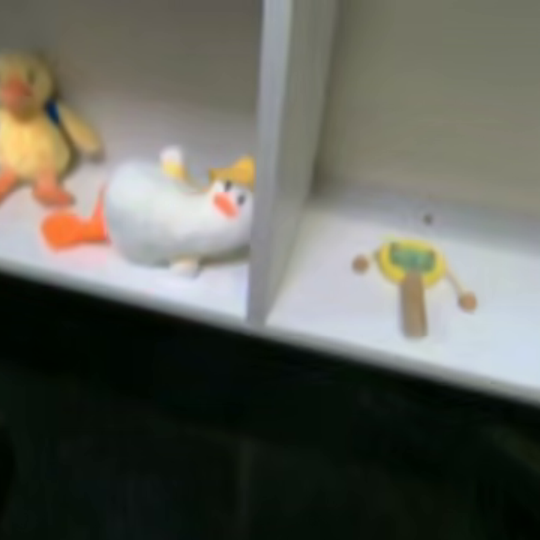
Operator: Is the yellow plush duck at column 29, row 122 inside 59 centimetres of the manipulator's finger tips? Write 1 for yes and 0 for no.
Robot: 1
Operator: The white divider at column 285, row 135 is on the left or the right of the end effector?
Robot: right
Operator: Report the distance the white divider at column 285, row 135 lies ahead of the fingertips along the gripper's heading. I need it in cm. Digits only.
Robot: 20
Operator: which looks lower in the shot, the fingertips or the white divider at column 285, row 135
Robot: the fingertips
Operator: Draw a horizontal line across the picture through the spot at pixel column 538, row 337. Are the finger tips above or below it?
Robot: below
